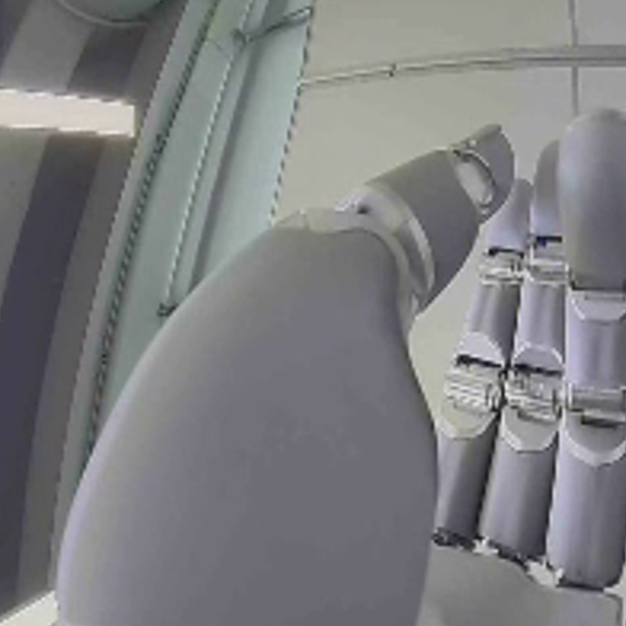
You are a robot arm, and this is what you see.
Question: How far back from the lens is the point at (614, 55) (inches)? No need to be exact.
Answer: 33 in.

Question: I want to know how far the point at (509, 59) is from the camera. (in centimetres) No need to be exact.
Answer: 98 cm.

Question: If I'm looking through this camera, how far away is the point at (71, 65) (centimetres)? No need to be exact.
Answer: 173 cm.

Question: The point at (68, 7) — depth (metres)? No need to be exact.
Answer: 1.63 m.

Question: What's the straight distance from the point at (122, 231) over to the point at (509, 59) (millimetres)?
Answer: 1554 mm.

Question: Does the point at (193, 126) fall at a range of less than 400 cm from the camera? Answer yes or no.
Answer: Yes.

